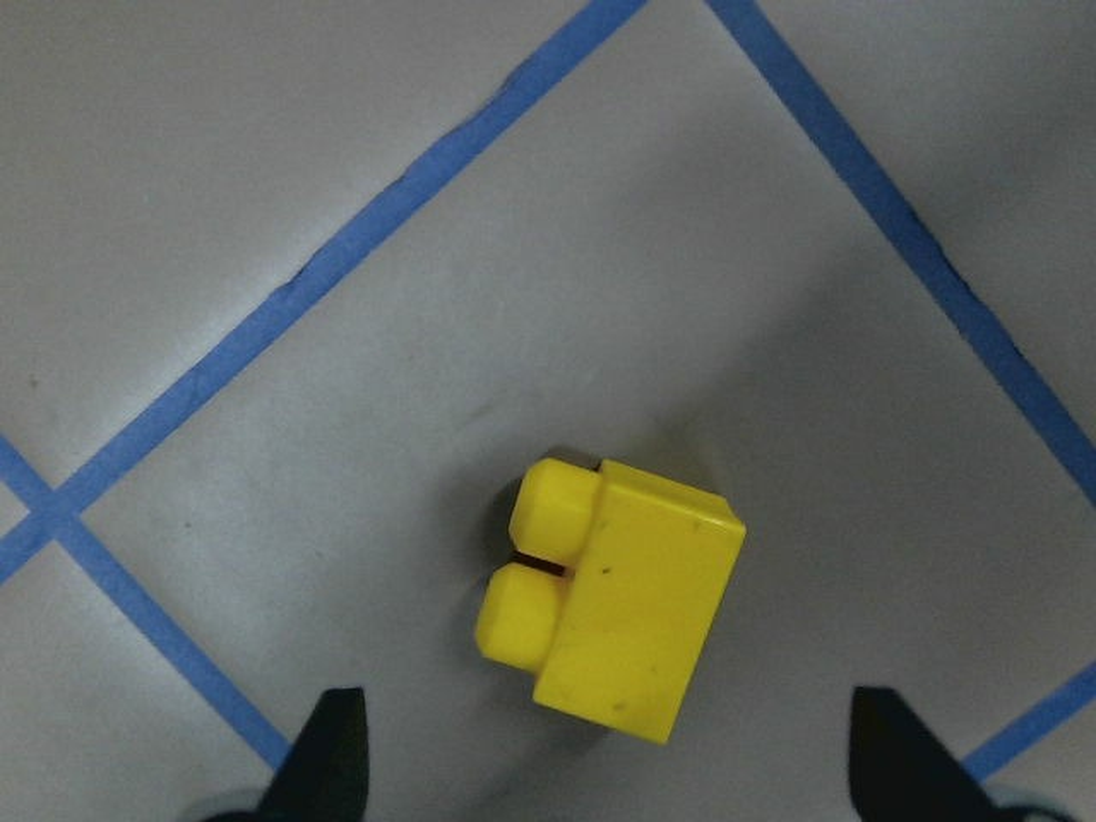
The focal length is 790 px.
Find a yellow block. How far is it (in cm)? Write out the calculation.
Location: (610, 632)
Endpoints: (566, 712), (645, 473)
Apparent size = √((645 - 566)² + (712 - 473)²) = 252 px
Physical size ≈ 6.6 cm
Distance from the camera = focal length · physical size / apparent size = 790 · 6.6 / 252 = 20.7 cm
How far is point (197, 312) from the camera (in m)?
0.224
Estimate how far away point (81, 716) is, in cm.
24.3
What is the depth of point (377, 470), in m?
0.230
